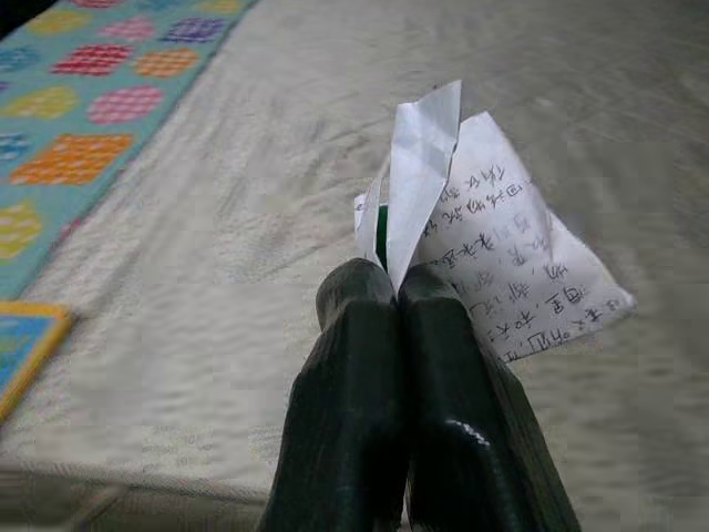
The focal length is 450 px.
Depth-wise, the point at (309, 59) exceeds the crumpled paper at (487, 267) by 32.0 in.
Depth-wise, the point at (587, 180) exceeds the point at (245, 511) by 10.7 in.
Depth-wise, the point at (334, 225) exceeds the point at (603, 447) by 7.7 in.
The range from the camera to the point at (305, 150) is 27.0 in.
In the real scene, the point at (334, 225) and the crumpled paper at (487, 267) are separated by 18.2 in, point to point.
